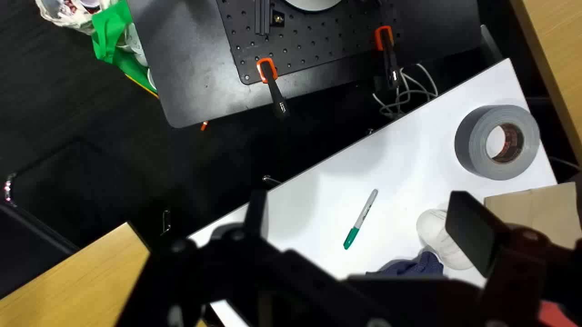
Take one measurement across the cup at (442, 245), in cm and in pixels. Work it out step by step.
Real size ≈ 11.9 cm
Edge pixels: (426, 210), (454, 269)
Size in the image = √((454 - 426)² + (269 - 210)²) = 65 px
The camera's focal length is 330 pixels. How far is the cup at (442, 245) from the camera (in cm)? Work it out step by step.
Distance = focal length × real size / size in the image = 330 × 11.9 / 65 = 60.4 cm
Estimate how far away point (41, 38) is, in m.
1.18
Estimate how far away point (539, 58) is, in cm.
66.5
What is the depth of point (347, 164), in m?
0.65
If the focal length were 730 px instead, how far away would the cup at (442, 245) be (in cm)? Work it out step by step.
Distance = focal length × real size / size in the image = 730 × 11.9 / 65 = 133.6 cm
